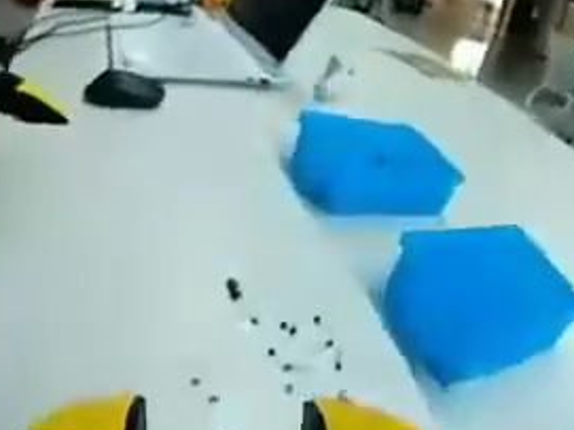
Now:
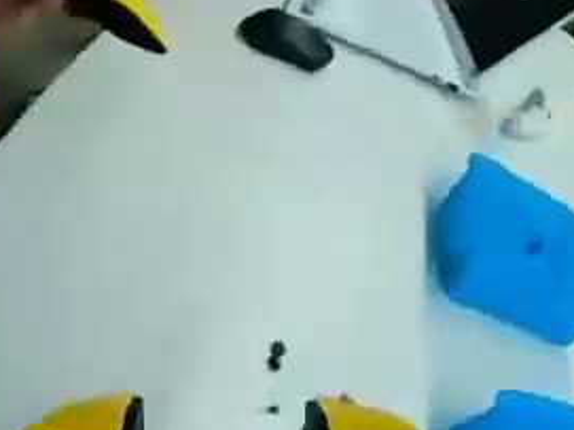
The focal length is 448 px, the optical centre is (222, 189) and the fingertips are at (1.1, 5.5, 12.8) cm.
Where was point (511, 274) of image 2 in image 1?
[370, 183]
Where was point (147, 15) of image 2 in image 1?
[44, 96]
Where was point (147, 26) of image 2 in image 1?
[47, 104]
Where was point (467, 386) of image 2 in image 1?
[376, 257]
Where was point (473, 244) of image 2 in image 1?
[328, 173]
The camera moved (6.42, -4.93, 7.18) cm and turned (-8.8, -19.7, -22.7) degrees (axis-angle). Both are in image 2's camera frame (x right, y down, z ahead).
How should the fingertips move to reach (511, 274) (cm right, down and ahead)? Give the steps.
Match in image 1: (370, 183)
Lens distortion: too large to triangulate
Estimated depth ≈ 26.0 cm
Right of the camera ≈ 20.0 cm
Down from the camera ≈ 5.9 cm
From the fingertips = (right, down, depth) − fingertips = (20.0, 5.9, 26.0) − (1.1, 5.5, 12.8) = (18.9, 0.4, 13.2) cm
Between the fingers? no
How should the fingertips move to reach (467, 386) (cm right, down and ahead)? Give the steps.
Match in image 1: (376, 257)
Lens distortion: too large to triangulate
Estimated depth ≈ 24.9 cm
Right of the camera ≈ 16.5 cm
Down from the camera ≈ 13.3 cm
From the fingertips = (right, down, depth) − fingertips = (16.5, 13.3, 24.9) − (1.1, 5.5, 12.8) = (15.4, 7.8, 12.1) cm
Between the fingers? no
